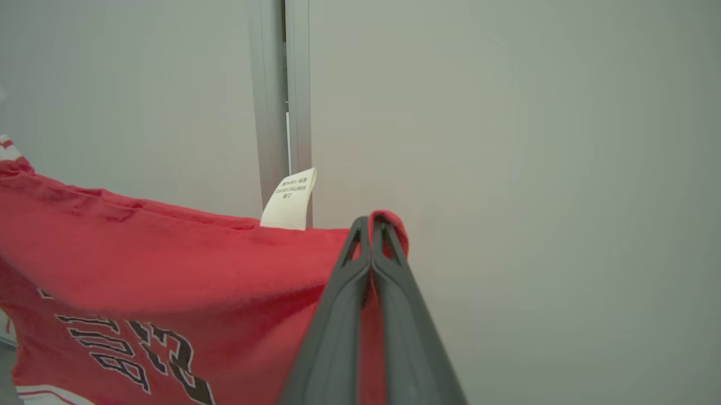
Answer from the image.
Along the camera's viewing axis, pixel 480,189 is 331 millimetres out.
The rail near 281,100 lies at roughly 362 millimetres from the camera.
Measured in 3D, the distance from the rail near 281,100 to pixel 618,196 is 411 millimetres.
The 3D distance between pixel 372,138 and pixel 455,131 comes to 97 millimetres.
